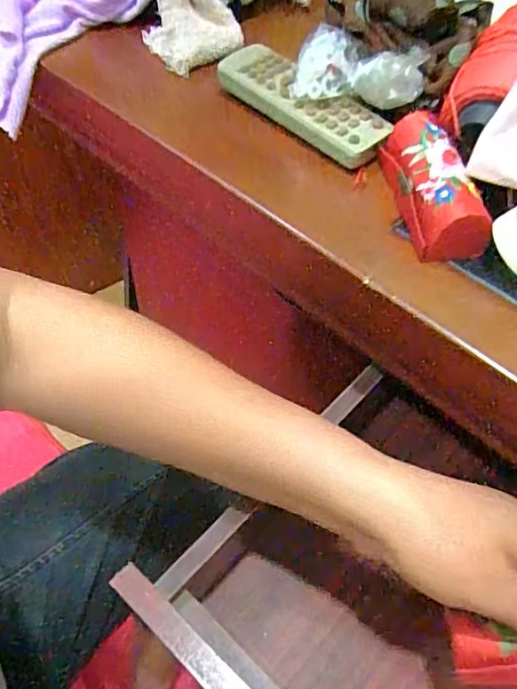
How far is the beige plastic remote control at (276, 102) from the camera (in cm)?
34.9
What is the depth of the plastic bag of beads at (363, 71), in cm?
33.0
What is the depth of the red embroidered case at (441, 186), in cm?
30.1
